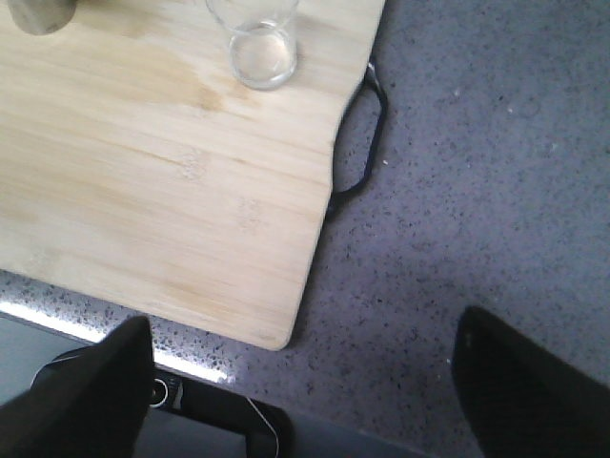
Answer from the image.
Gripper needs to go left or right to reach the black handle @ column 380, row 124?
I'd say right.

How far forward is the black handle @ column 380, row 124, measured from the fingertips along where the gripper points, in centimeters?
Still 20.6cm.

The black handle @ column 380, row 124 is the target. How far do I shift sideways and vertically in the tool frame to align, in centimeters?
Shift 4.9cm right and 2.2cm up.

